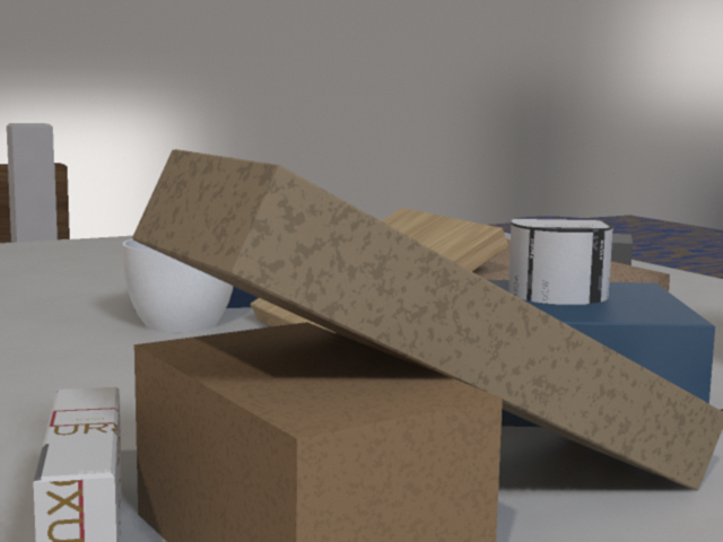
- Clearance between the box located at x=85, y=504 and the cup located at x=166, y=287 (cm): 16.1
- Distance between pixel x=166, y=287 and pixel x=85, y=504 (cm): 22.4
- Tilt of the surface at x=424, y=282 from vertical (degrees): 0
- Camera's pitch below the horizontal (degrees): 10
